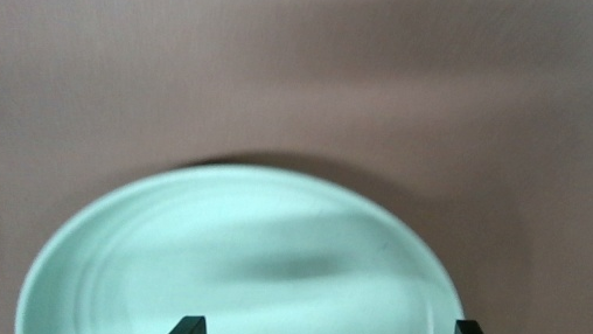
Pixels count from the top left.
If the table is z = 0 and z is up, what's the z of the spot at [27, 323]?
Relative to the table, the height of the spot at [27, 323] is 2.5 cm.
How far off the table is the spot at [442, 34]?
Relative to the table, the height of the spot at [442, 34] is 0.0 cm.
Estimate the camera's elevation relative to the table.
The lens's height over the table is 18.5 cm.
